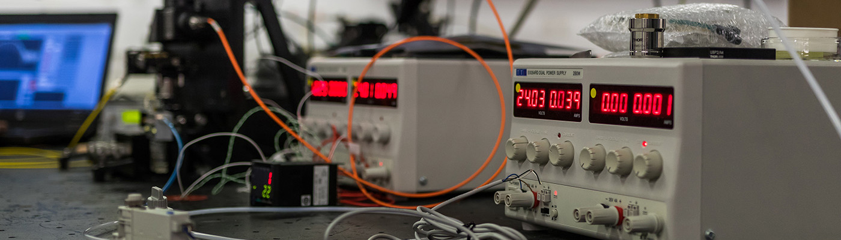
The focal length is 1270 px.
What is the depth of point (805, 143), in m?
1.209
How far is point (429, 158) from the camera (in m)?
1.569
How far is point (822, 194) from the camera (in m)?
1.223
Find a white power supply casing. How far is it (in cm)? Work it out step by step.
Pixel: (415, 118)
Edge pixels: (306, 107), (506, 128)
Size in the image = sqrt((506 - 306)^2 + (128 - 107)^2) = 201 px
Real size ≈ 25.0 cm
Distance = focal length * real size / size in the image = 1270 * 25.0 / 201 = 158.0 cm
